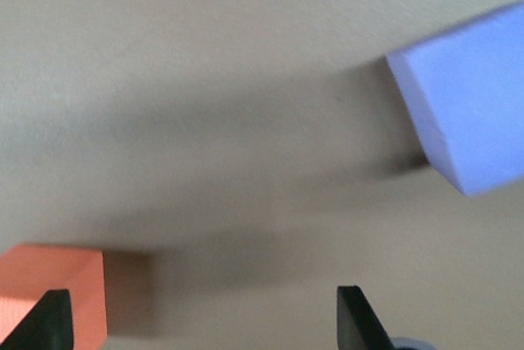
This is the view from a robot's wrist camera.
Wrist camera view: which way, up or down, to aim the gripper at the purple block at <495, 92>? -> Up.
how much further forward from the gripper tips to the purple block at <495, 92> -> 0.007 meters.
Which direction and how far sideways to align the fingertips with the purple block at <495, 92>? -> 0.106 meters right.
